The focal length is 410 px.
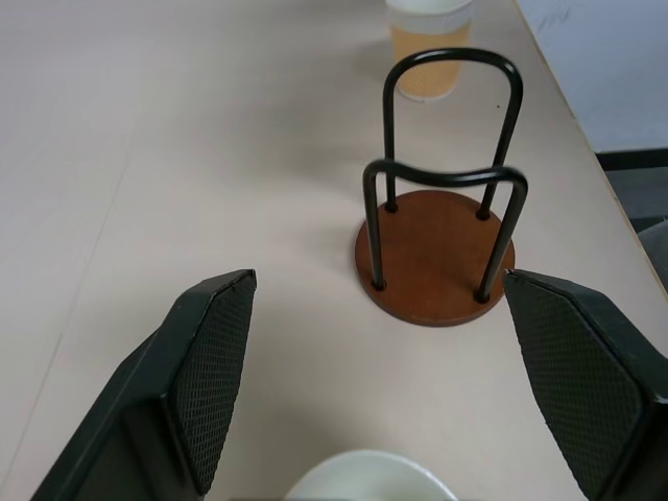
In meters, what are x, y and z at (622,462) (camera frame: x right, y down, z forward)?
(0.044, 0.033, 0.063)

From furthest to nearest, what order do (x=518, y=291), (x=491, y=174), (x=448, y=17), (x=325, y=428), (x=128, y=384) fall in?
(x=448, y=17), (x=325, y=428), (x=491, y=174), (x=518, y=291), (x=128, y=384)

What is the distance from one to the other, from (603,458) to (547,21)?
0.943 meters

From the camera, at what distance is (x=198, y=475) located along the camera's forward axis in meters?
0.067

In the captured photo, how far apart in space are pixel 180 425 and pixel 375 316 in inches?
7.97

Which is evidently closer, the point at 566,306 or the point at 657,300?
the point at 566,306

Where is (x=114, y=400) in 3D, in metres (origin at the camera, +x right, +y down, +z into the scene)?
(-0.031, 0.021, 0.058)

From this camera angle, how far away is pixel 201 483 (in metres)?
0.069

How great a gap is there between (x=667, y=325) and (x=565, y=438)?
8.67 inches

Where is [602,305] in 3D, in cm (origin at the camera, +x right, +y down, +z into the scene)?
(4.9, 1.0, 7.4)

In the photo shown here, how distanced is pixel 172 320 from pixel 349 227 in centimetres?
22.7

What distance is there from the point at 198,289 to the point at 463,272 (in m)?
0.205

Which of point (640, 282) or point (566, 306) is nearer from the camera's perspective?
point (566, 306)

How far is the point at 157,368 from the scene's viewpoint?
0.062 m

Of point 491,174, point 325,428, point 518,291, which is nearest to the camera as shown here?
point 518,291

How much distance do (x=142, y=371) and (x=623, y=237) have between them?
305 millimetres

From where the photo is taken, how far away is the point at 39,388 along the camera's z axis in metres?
0.258

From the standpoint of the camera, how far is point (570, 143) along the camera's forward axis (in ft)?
1.040

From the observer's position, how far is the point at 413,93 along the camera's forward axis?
0.355m

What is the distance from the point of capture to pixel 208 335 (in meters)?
0.072

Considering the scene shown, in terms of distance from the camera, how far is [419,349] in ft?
0.801

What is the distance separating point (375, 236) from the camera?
8.26 inches

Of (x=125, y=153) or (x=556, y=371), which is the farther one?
(x=125, y=153)
